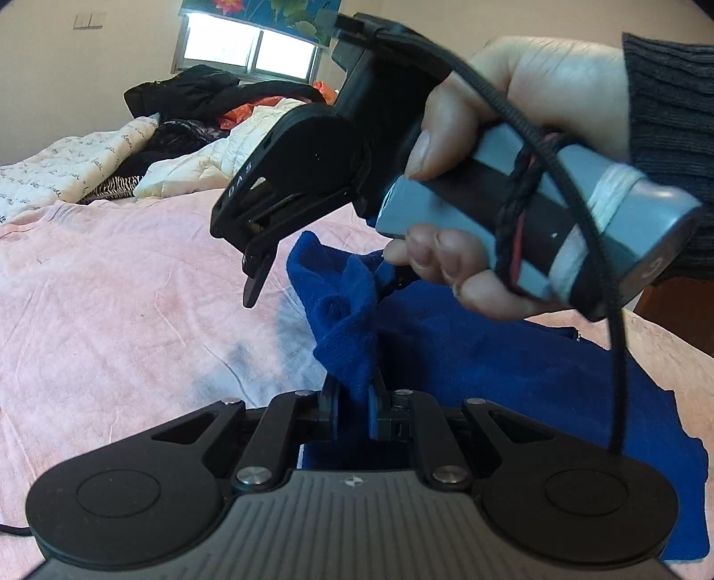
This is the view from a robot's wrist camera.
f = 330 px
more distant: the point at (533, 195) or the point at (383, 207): the point at (383, 207)
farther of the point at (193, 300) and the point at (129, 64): the point at (129, 64)
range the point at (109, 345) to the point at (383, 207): 19.3 cm
